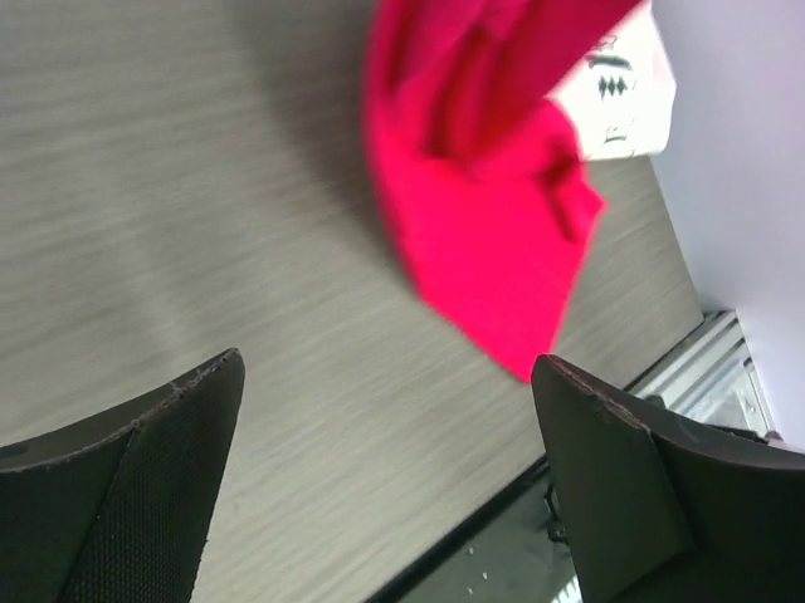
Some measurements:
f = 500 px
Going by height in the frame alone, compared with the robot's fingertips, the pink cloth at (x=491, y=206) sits higher.
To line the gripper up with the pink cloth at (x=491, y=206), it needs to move 87 millimetres right.
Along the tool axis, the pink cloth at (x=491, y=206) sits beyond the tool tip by 281 millimetres.
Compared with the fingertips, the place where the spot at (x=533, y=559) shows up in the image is lower.
